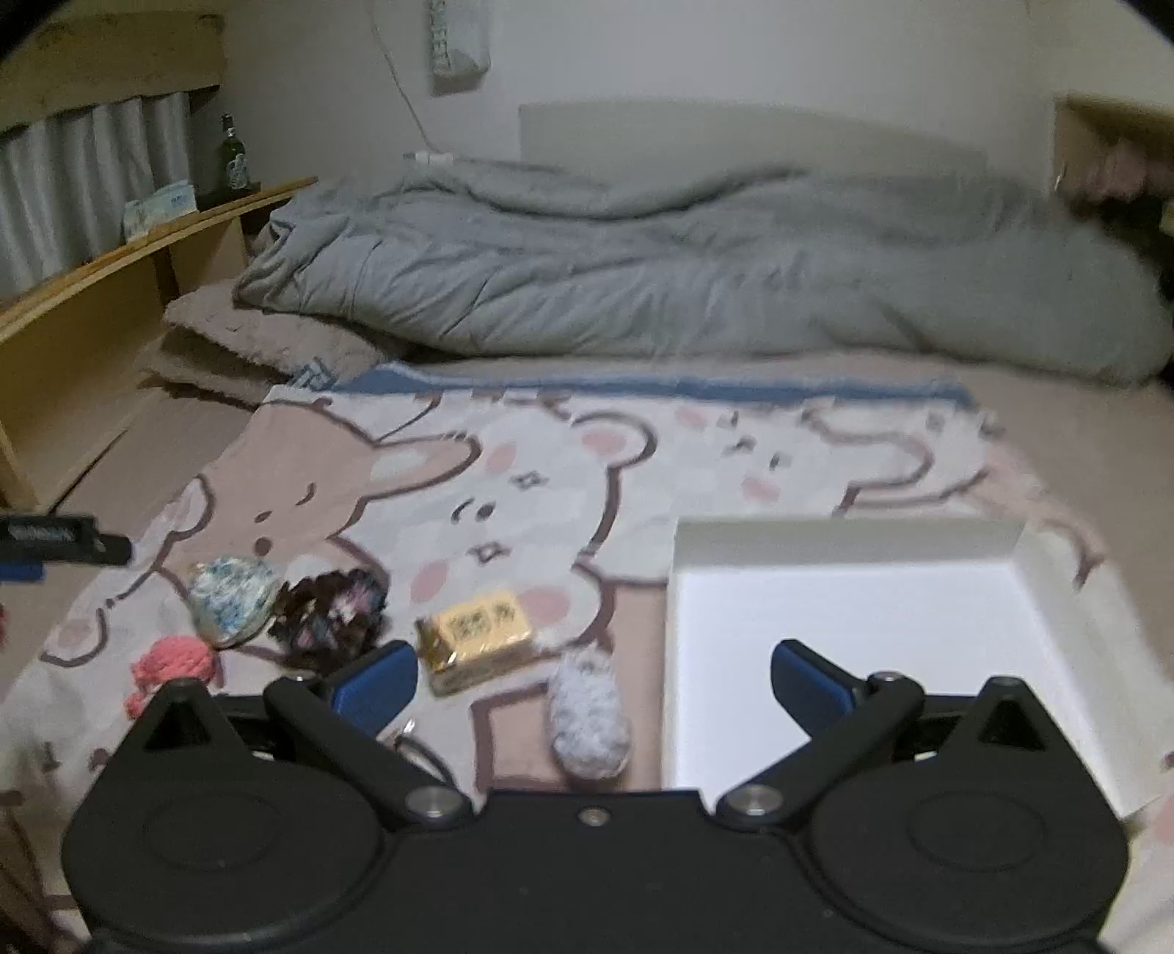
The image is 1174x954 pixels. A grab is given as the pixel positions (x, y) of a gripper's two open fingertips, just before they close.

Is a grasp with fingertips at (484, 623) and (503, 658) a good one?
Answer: No

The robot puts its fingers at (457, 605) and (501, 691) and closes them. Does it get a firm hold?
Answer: Yes

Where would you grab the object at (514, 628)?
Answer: [[416, 655], [537, 630]]

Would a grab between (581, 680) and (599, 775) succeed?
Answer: No

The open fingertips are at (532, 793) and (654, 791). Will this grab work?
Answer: No

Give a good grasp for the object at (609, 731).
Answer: [[533, 728], [646, 721]]

